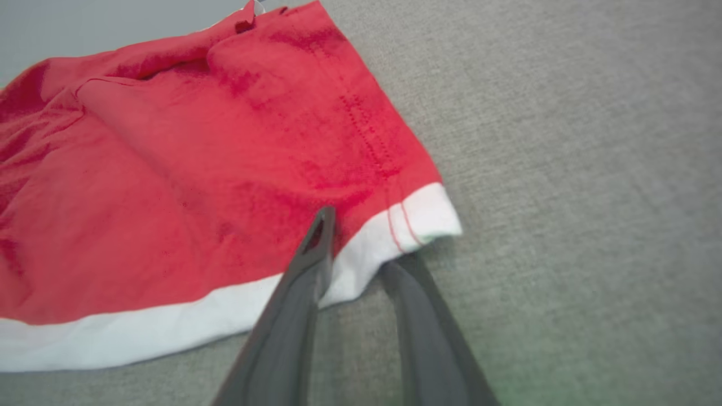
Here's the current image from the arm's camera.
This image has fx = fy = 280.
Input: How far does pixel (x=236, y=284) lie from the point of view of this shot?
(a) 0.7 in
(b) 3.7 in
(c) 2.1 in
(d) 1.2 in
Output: (b) 3.7 in
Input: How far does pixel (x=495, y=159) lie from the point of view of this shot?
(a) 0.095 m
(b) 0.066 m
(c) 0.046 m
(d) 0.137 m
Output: (a) 0.095 m
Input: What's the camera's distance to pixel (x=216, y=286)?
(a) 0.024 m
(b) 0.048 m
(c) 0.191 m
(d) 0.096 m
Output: (d) 0.096 m
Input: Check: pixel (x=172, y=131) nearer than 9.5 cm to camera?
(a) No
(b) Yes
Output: (a) No
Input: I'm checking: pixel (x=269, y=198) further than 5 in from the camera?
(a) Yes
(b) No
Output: (b) No
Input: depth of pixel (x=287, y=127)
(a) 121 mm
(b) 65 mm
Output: (a) 121 mm
